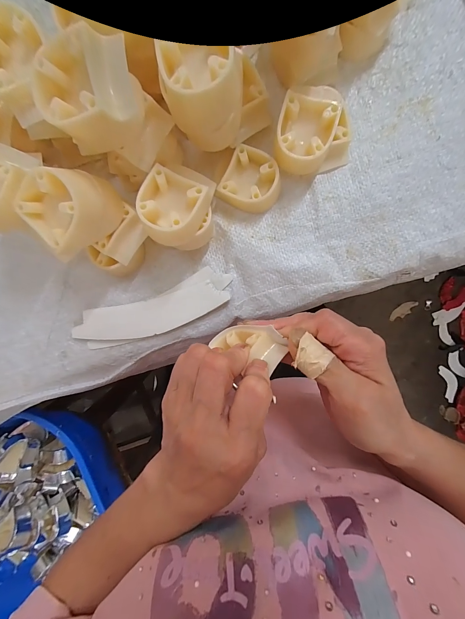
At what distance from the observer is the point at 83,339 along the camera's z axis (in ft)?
0.848

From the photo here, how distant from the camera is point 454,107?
8.87 inches

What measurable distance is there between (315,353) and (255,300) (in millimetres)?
97

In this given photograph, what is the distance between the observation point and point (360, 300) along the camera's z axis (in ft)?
3.010

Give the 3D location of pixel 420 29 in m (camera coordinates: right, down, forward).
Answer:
(0.165, -0.246, 0.225)

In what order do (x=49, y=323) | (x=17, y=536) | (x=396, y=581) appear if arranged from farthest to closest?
1. (x=17, y=536)
2. (x=49, y=323)
3. (x=396, y=581)

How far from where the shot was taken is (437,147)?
0.228m

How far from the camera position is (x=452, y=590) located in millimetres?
127

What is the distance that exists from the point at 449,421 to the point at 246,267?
3.749 feet

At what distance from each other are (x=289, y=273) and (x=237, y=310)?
2.38 inches

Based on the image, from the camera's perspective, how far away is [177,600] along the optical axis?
5.60 inches

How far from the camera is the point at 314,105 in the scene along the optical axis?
0.655 feet

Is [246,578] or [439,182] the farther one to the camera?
[439,182]

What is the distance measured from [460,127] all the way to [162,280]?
0.302 metres

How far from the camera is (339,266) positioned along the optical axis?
0.241 meters

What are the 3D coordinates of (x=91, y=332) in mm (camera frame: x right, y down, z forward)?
(-142, 23, 256)

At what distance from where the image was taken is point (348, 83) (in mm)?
231

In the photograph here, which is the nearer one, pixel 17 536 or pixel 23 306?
pixel 23 306

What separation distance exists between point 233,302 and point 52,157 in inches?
8.74

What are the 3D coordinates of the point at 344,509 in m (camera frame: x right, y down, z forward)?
(0.072, 0.128, 0.164)

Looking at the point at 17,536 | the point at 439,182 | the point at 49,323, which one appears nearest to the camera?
the point at 439,182

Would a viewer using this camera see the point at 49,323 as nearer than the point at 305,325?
No

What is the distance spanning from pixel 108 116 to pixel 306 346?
7.26 inches
